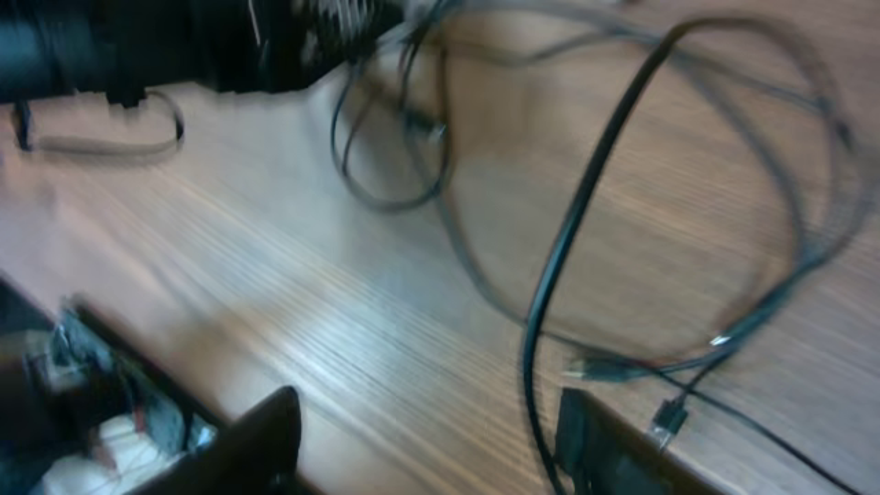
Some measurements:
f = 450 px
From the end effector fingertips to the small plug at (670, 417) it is 0.242 meters.
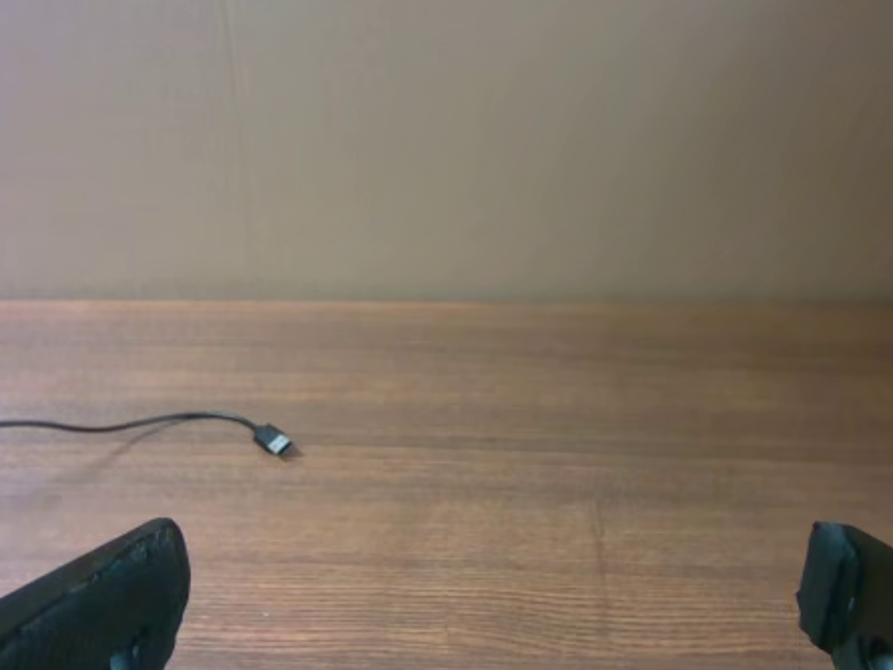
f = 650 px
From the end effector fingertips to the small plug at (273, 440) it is 0.362 meters.
